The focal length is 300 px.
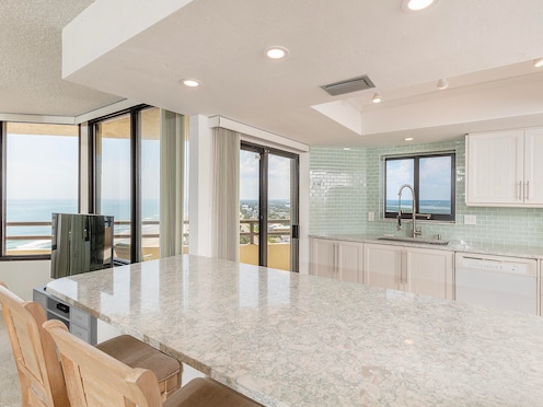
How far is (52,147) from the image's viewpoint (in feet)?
13.7

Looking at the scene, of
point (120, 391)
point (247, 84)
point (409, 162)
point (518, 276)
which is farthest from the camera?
point (409, 162)

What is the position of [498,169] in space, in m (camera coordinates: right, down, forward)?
(2.42, -0.37, 3.13)

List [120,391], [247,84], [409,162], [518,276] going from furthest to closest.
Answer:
[409,162] → [518,276] → [247,84] → [120,391]

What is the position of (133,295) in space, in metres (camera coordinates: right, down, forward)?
(-0.67, 0.45, 1.45)

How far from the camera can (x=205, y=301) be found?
1.37m

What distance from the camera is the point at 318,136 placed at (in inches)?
145

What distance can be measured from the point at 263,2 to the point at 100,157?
11.3 feet

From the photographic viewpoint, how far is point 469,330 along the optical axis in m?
1.07

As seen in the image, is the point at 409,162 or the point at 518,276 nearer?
the point at 518,276

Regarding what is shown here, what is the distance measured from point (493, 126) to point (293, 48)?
105 inches

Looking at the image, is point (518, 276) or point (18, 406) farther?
point (518, 276)

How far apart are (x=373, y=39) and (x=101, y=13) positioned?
4.57 ft

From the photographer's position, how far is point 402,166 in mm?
4154

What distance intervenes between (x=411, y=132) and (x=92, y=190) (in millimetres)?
3945

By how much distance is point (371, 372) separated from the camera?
2.67 feet

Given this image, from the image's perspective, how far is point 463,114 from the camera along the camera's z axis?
292cm

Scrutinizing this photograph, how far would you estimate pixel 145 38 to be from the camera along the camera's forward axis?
4.48 ft

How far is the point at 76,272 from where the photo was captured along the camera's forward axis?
278cm

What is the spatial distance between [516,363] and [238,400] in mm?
860

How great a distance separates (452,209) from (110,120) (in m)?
4.41

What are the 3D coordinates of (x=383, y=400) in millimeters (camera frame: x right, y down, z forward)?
(263, 461, 699)

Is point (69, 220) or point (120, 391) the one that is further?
point (69, 220)
